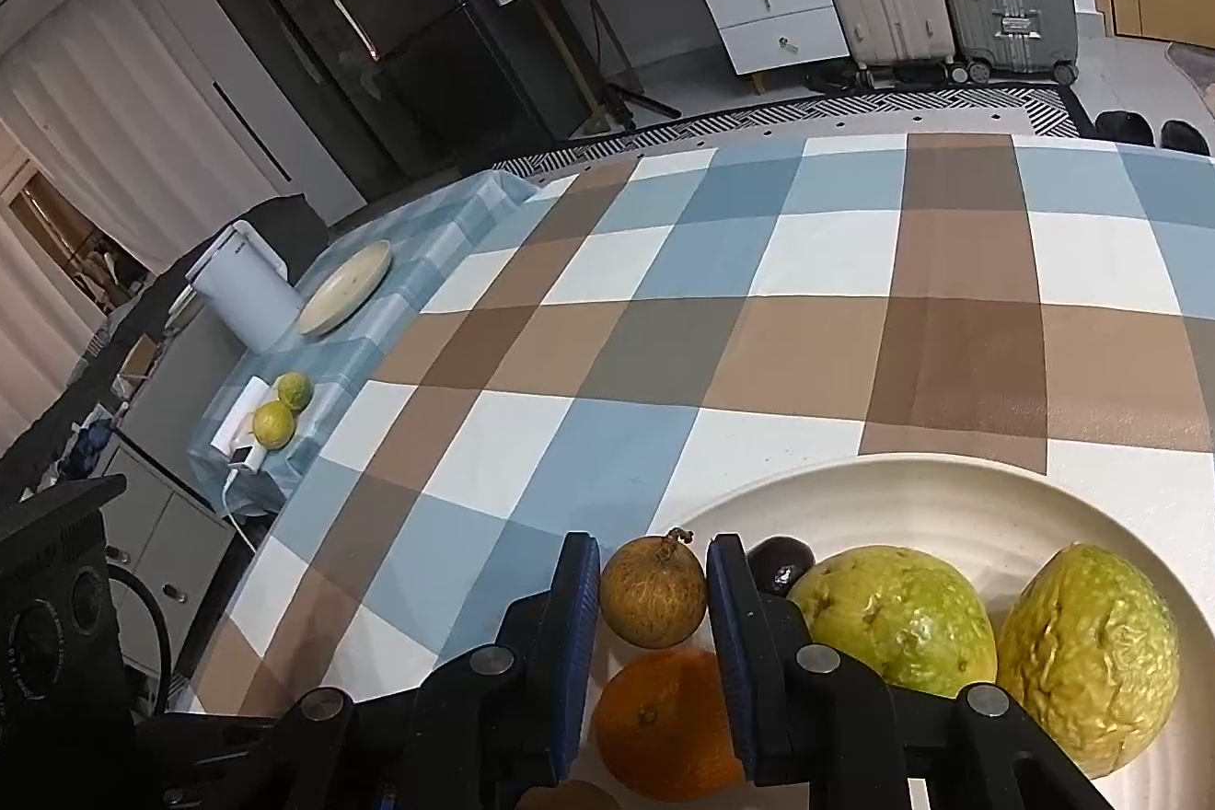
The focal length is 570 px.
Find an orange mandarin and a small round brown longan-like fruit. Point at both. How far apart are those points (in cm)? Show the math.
Orange mandarin: pixel (666, 726), depth ≈ 12.1 cm
Small round brown longan-like fruit: pixel (653, 601), depth ≈ 11.7 cm
Gap in the image plane ≈ 3.5 cm
Depth gap = 12.1 - 11.7 = 0.4 cm
Straight-line distance = sqrt(gap in the image plane^2 + depth gap^2) = sqrt(3.5^2 + 0.4^2) = 3.5 cm
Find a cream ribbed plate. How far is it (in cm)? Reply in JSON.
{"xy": [946, 496], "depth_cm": 14.4}
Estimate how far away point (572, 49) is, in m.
1.817
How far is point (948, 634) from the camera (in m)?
0.100
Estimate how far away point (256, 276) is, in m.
0.858
